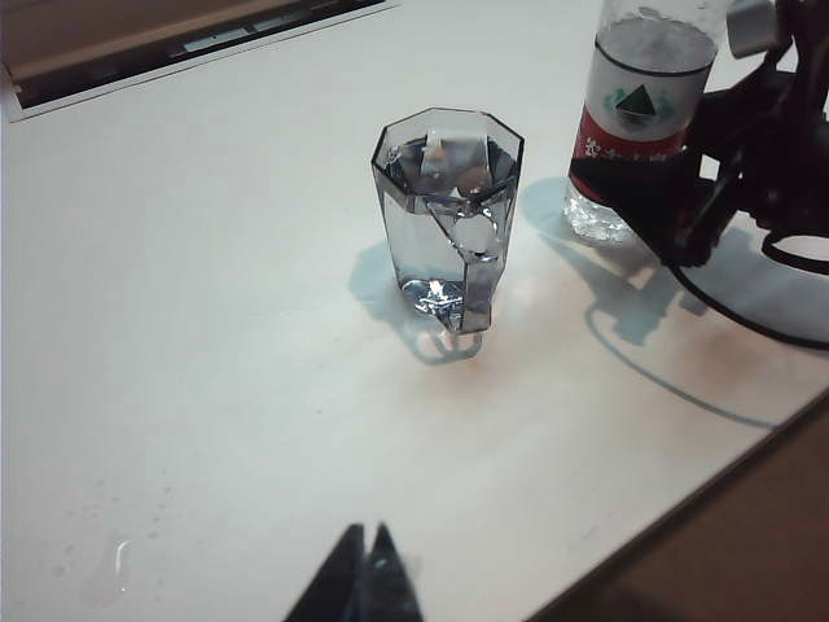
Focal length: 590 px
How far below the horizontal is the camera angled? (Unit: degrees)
roughly 50°
